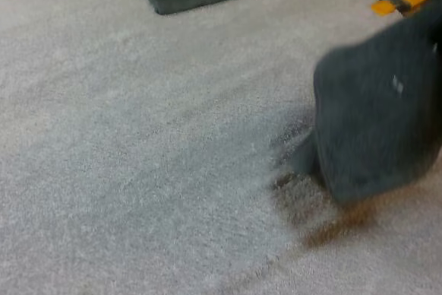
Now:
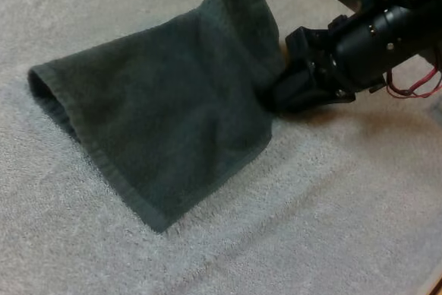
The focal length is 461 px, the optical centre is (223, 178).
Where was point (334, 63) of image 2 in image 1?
moved
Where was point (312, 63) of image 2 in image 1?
moved
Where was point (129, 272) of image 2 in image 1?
[197, 265]
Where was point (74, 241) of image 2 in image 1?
[150, 236]
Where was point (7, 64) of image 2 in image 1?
[100, 91]
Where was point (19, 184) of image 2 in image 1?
[106, 188]
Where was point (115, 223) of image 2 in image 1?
[185, 223]
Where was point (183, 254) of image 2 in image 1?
[247, 252]
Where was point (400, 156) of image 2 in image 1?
out of view
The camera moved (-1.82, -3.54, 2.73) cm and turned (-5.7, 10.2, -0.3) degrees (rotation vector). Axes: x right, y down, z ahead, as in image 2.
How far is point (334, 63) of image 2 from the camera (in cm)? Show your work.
In image 1: it moved, so can't triangulate
Depth by eye ≈ 40.2 cm
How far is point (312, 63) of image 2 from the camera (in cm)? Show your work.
In image 1: it moved, so can't triangulate
Depth by eye ≈ 40.8 cm
